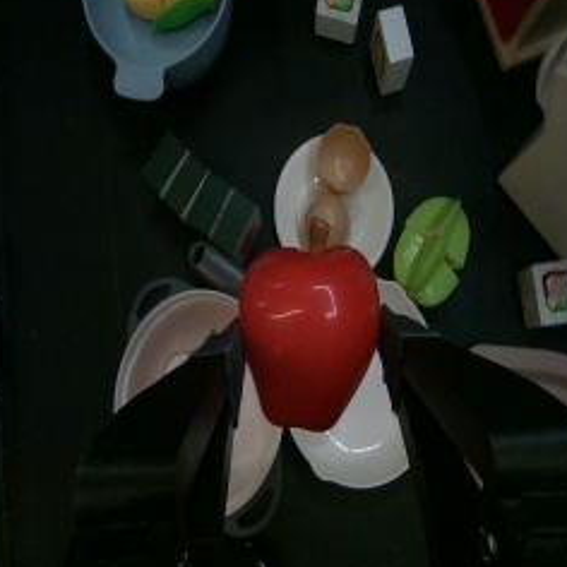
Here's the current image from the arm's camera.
Can you estimate how far the surface at (x=450, y=106) is from the surface at (x=73, y=90)? A rough figure will do. Spell it out.

thirty-five centimetres

how far away is the green leaf located at (x=433, y=236) from the camera in this shot
A rough figure will do. Spell it out.

thirty centimetres

What's the as-the-crow-flies distance from the white disc located at (x=347, y=455) to the green leaf located at (x=433, y=236)? A rough figure will do. Spell it out.

fifteen centimetres

